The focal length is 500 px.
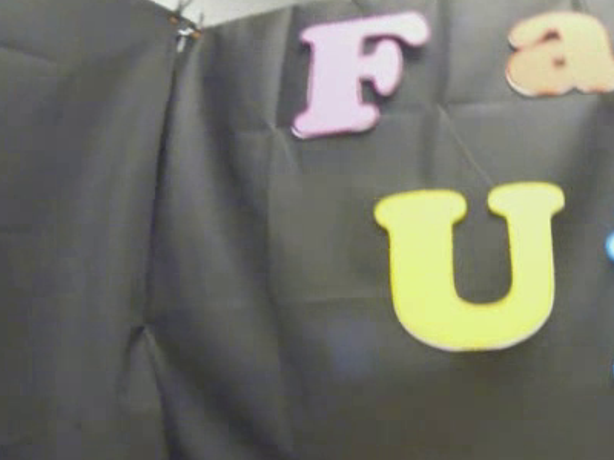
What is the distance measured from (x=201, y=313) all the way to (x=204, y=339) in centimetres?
6.2

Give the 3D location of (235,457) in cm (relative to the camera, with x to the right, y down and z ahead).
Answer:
(-19.0, 52.9, 95.7)

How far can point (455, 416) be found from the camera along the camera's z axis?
0.816m

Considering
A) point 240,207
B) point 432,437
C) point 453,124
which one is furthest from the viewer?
point 240,207

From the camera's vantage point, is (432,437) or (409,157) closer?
(432,437)

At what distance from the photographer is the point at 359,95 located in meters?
1.042

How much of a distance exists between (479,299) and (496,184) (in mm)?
257

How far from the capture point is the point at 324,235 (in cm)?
99.5

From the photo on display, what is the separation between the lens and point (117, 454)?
86.0cm

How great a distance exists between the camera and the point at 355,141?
1.023 m

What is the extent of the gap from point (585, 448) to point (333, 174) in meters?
0.799

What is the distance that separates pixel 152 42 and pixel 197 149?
38.4 cm

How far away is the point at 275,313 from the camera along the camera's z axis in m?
0.996

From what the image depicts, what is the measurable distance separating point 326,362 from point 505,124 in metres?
0.645

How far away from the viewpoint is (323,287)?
38.19 inches

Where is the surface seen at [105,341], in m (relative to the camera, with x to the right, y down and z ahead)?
(-0.434, 0.222, 0.937)

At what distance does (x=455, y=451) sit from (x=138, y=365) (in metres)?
0.690

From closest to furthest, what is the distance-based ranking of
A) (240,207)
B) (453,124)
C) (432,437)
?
(432,437)
(453,124)
(240,207)

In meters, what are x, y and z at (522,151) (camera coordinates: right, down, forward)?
(0.406, -0.189, 0.888)

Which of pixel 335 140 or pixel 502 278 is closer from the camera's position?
pixel 502 278

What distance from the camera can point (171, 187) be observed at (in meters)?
1.133

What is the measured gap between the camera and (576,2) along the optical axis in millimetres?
908
